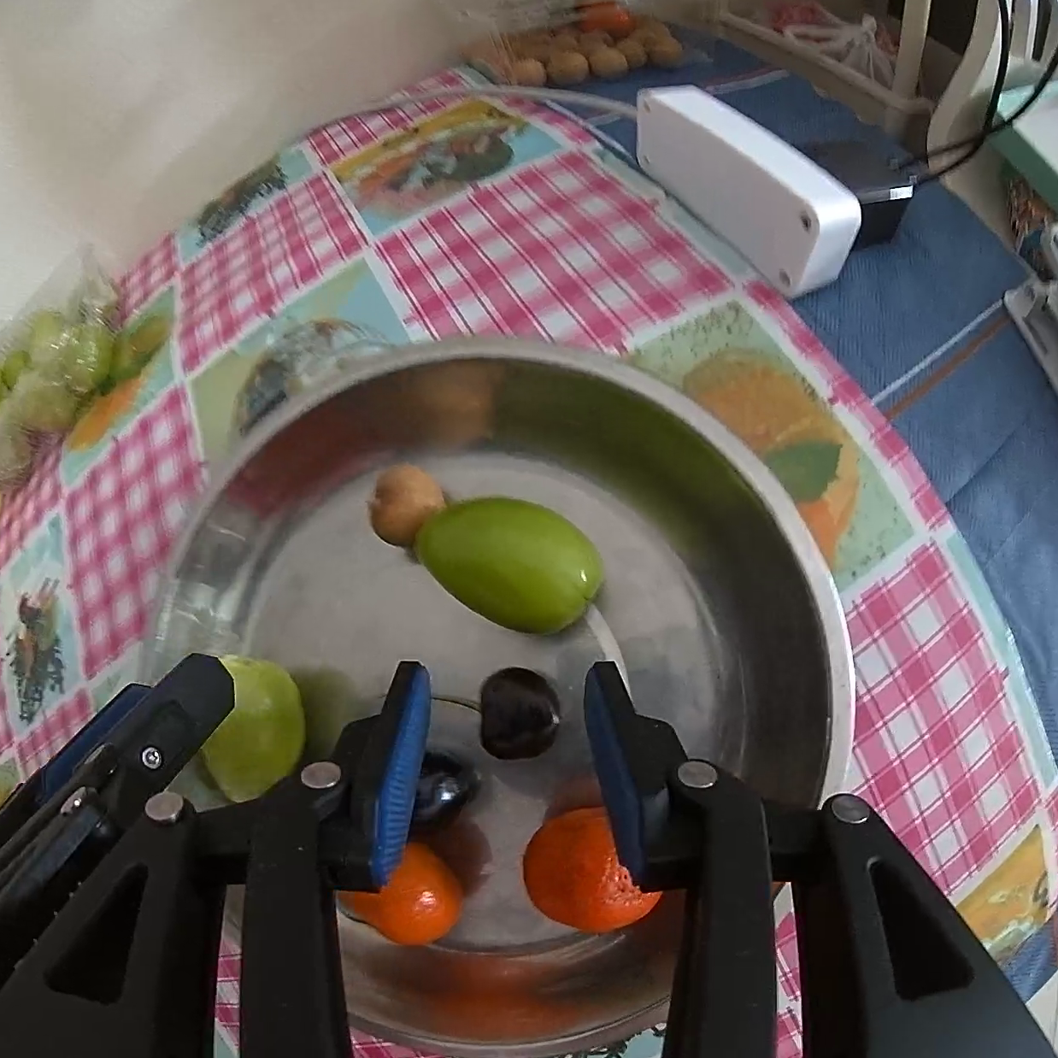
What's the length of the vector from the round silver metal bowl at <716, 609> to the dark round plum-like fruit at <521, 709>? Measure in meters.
0.07
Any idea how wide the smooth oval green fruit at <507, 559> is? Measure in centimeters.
4
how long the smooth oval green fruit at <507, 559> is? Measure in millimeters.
50
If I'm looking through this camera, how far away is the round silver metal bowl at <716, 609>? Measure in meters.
0.15
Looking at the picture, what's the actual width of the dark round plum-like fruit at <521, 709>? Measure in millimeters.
23
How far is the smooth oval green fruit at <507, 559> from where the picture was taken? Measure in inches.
6
